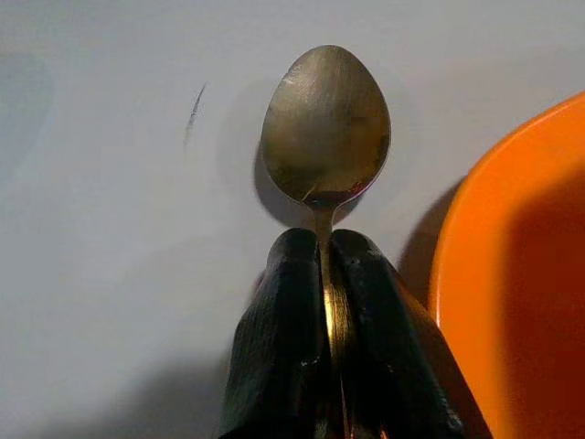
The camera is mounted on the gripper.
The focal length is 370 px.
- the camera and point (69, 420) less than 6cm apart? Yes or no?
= No.
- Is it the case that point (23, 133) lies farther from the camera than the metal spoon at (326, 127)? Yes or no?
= Yes.
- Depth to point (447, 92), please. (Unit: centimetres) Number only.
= 14.4
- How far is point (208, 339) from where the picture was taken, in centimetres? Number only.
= 12.0
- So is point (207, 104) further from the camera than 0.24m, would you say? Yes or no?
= No.
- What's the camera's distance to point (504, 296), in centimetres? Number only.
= 10.7
